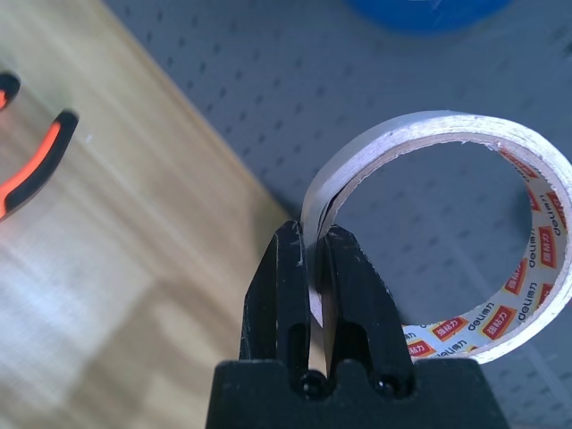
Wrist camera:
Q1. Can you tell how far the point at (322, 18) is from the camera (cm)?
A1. About 22.0 cm

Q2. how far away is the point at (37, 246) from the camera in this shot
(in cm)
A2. About 21.0 cm

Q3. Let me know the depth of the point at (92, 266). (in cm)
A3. About 22.5 cm

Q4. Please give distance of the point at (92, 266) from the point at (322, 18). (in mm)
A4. About 214 mm

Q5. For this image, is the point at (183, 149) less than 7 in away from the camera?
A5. Nope

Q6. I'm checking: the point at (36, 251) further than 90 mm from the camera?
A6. Yep

